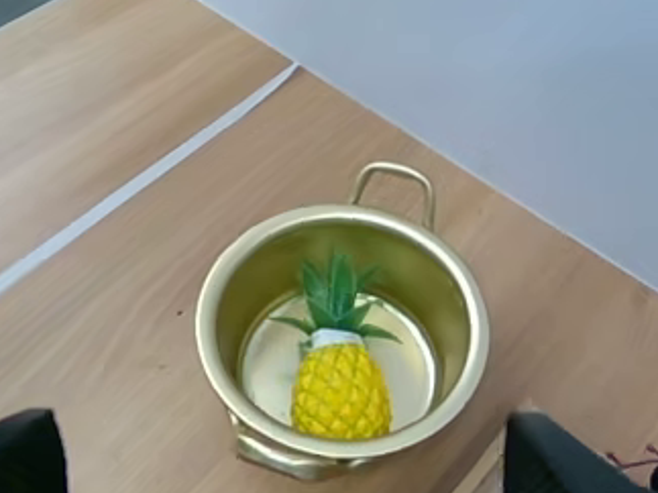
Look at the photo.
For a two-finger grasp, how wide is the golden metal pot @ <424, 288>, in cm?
approx. 16.3 centimeters
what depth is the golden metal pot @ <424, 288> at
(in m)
approx. 0.503 meters
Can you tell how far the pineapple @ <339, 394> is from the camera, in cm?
approx. 43.3 centimeters
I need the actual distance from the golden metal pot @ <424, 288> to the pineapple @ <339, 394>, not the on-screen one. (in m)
approx. 0.102 meters
